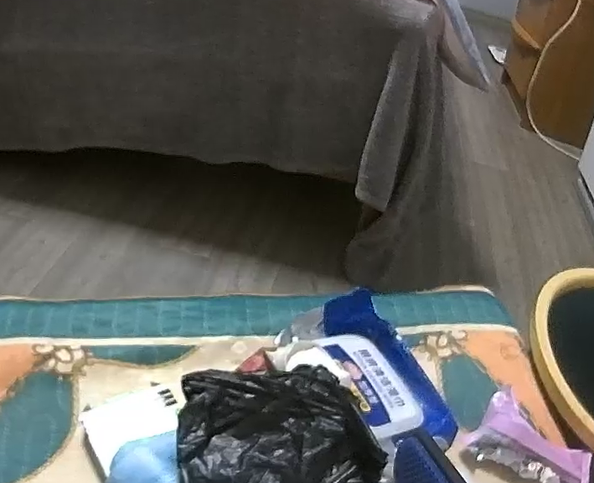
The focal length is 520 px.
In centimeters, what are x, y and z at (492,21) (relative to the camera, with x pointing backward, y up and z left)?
(-275.8, 131.8, -121.8)

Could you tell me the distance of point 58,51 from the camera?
2.559ft

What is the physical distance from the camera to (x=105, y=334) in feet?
1.301

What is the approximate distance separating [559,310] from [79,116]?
79.7 centimetres

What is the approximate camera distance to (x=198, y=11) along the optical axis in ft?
2.341

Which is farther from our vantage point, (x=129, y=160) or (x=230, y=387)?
(x=129, y=160)

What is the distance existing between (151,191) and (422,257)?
0.530 m

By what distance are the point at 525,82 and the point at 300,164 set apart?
1111mm

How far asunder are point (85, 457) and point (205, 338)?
0.452 feet

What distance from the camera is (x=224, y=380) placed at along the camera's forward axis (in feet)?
0.962

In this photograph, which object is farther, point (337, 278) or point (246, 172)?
point (246, 172)

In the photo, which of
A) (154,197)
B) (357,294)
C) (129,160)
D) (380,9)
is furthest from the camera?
(129,160)

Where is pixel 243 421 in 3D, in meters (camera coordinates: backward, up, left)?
(-0.285, -0.103, 0.029)

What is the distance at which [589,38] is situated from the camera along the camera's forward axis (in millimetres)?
1282

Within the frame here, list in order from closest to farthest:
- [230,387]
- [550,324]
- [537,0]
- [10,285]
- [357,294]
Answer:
[230,387] → [357,294] → [550,324] → [10,285] → [537,0]

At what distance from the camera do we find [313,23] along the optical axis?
69.1 centimetres

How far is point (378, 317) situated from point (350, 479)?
164 mm

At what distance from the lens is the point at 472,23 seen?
2639 millimetres

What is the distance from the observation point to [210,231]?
0.902 m

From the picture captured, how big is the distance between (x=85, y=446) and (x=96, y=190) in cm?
72.1

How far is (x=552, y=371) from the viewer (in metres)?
0.398

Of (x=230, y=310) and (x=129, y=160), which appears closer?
(x=230, y=310)

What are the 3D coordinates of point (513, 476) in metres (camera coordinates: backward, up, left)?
(-0.345, -0.171, -0.175)
